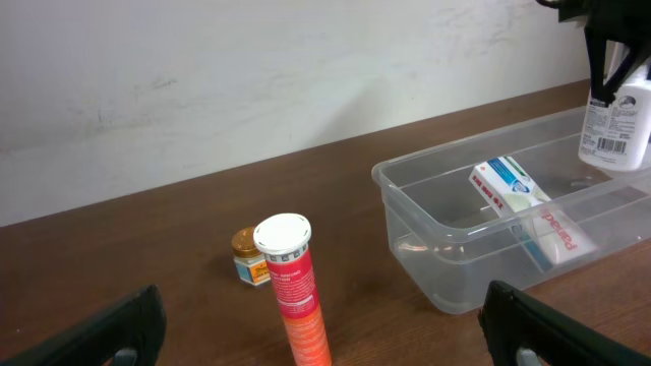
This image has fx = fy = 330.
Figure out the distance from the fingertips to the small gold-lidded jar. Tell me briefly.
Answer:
252 mm, roughly.
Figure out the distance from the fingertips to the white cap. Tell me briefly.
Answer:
92 mm, roughly.
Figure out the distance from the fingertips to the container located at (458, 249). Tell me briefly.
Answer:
180 mm, roughly.
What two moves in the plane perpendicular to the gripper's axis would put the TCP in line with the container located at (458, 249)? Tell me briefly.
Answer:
Move 98 mm right and 79 mm down.
